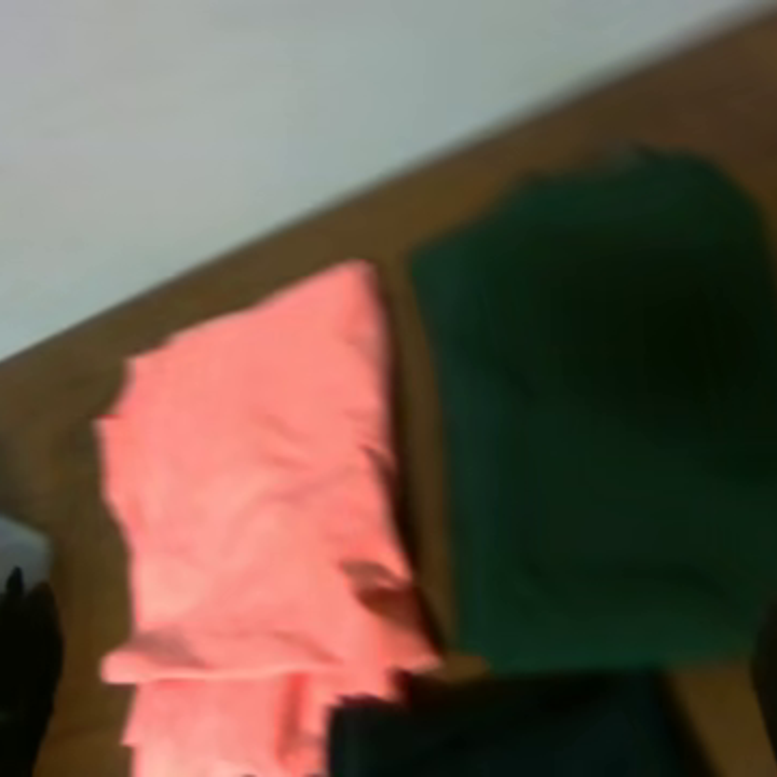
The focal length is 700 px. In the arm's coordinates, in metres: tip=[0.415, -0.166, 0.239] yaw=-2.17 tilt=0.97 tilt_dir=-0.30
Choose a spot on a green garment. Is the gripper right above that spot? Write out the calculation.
Green garment: pixel (601, 305)
Spot straight below the gripper: (622, 713)
Gap right in the picture ≈ 0.015 m (as if seen from straight overhead; perspective puts the point's pixel left of the landing spot)
Gap up in the picture ≈ 0.175 m
Picture right, in the arm's axes = (cos(yaw), sin(yaw)) = (cos(-2.17), sin(-2.17)) = (-0.564, -0.826)
Picture up, in the arm's axes = (-sin(yaw), cos(yaw)) = (0.826, -0.564)
Move = gap right × picture right + gap up × picture up = 0.015 × (-0.564, -0.826) + 0.175 × (0.826, -0.564) = (0.136, -0.111) m
Goal = tip + move = (0.415, -0.166) + (0.136, -0.111) = (0.551, -0.277) m
Distance to move = √(0.136² + (-0.111)²) = 0.176 m
Lined up (within 0.02 m)? 0.176 ≥ 0.02, so no
